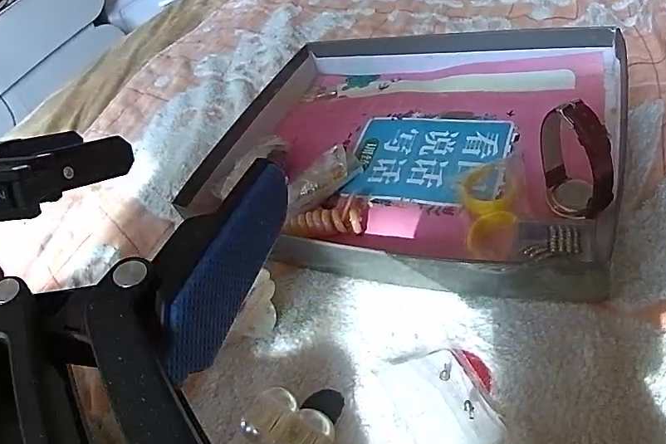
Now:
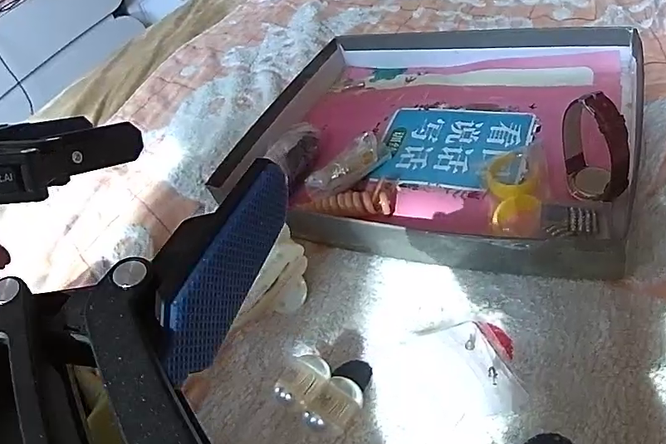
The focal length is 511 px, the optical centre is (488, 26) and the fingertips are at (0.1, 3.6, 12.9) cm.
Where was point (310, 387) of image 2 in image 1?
[277, 421]
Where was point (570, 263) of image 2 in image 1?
[550, 286]
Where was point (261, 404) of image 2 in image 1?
[232, 435]
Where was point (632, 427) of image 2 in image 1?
out of view
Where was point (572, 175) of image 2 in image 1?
[552, 189]
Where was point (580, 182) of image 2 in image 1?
[561, 196]
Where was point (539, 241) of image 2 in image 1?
[516, 264]
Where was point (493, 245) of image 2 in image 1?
[469, 267]
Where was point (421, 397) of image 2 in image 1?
[394, 430]
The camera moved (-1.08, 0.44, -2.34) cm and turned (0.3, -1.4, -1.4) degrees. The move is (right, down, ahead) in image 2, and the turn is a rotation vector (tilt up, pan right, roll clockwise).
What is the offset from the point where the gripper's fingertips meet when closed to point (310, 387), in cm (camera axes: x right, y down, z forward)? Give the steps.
Match in image 1: (277, 421)
Lens distortion: too large to triangulate
Depth by eye ≈ 18.9 cm
Right of the camera ≈ -8.6 cm
Down from the camera ≈ 17.4 cm
Offset = (right, down, depth) − fingertips = (-8.6, 17.4, 18.9) − (0.1, 3.6, 12.9) = (-8.7, 13.8, 6.0) cm
Between the fingers? no
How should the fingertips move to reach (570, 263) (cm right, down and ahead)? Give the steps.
Match in image 1: (550, 286)
Lens distortion: too large to triangulate
Depth by eye ≈ 25.6 cm
Right of the camera ≈ 4.5 cm
Down from the camera ≈ 13.0 cm
Offset = (right, down, depth) − fingertips = (4.5, 13.0, 25.6) − (0.1, 3.6, 12.9) = (4.4, 9.4, 12.7) cm
Between the fingers? no
